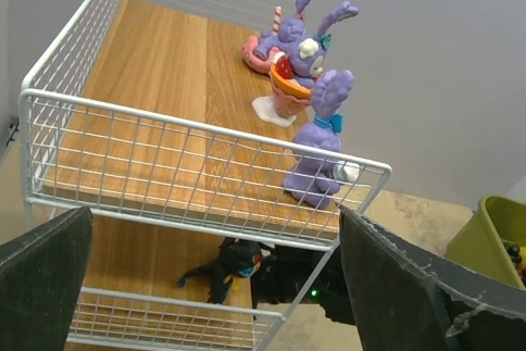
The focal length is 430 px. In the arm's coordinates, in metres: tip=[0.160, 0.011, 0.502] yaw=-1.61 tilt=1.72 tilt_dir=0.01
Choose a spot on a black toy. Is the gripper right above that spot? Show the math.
Black toy: at (238, 259)
Where the gripper would land: (168, 329)
Error right in the picture ≈ 0.073 m
Error up in the picture ≈ 0.138 m
Picture right, in the arm's axes = (cos(yaw), sin(yaw)) = (cos(-1.61), sin(-1.61)) = (-0.039, -0.999)
Picture up, in the arm's axes = (-sin(yaw), cos(yaw)) = (0.999, -0.039)
Move = error right · picture right + error up · picture up = 0.073 · (-0.039, -0.999) + 0.138 · (0.999, -0.039) = (0.135, -0.078) m
Target = tip + move = (0.160, 0.011) + (0.135, -0.078) = (0.295, -0.067) m
Length of the move = √(0.135² + (-0.078)²) = 0.156 m
Lined up (within 0.02 m)? 0.156 ≥ 0.02, so no
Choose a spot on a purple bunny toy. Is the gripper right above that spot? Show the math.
Purple bunny toy: at (307, 52)
Where the gripper would land: (168, 329)
Error right in the picture ≈ 0.067 m
Error up in the picture ≈ 0.186 m
Picture right, in the arm's axes = (cos(yaw), sin(yaw)) = (cos(-1.61), sin(-1.61)) = (-0.039, -0.999)
Picture up, in the arm's axes = (-sin(yaw), cos(yaw)) = (0.999, -0.039)
Move = error right · picture right + error up · picture up = 0.067 · (-0.039, -0.999) + 0.186 · (0.999, -0.039) = (0.183, -0.074) m
Target = tip + move = (0.160, 0.011) + (0.183, -0.074) = (0.343, -0.063) m
Length of the move = √(0.183² + (-0.074)²) = 0.197 m
Lined up (within 0.02 m)? 0.197 ≥ 0.02, so no
